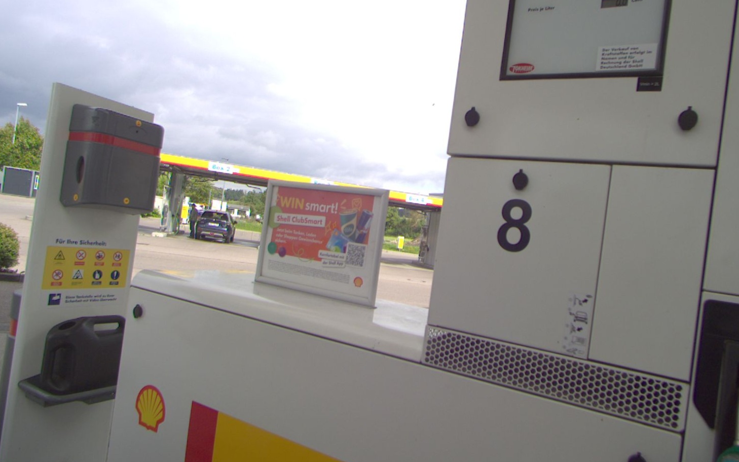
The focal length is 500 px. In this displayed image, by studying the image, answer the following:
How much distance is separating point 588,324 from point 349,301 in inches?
281

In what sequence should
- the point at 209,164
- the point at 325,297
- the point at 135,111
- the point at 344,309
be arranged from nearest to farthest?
the point at 135,111, the point at 344,309, the point at 325,297, the point at 209,164

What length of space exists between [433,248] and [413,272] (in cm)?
519

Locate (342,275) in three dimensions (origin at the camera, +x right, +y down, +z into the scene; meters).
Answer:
(-0.95, 1.54, 18.06)

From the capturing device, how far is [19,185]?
45225 millimetres

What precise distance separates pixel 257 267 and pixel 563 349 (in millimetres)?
10688

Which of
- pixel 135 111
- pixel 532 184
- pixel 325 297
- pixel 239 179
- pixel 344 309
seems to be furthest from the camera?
pixel 532 184

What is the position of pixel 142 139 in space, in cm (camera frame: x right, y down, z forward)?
(-92, -36, 206)

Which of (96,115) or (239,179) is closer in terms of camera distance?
(96,115)

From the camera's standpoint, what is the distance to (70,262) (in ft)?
41.0

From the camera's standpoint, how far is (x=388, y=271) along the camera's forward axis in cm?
2281

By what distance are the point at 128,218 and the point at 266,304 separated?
22.8ft

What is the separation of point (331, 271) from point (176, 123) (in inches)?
672

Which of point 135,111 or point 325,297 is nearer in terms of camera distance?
point 135,111

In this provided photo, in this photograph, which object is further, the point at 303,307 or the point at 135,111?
the point at 303,307

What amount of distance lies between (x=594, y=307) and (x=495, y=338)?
1210 centimetres

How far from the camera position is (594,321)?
15.3 metres

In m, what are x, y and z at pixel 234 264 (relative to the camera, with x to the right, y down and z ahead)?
(-4.42, 1.08, 16.61)

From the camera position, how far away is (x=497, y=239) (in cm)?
2674

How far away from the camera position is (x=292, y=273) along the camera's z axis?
54.7 feet

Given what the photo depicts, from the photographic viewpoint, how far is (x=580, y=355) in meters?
8.58

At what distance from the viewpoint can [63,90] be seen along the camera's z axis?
79.2 inches

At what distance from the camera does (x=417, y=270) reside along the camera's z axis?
25.3m
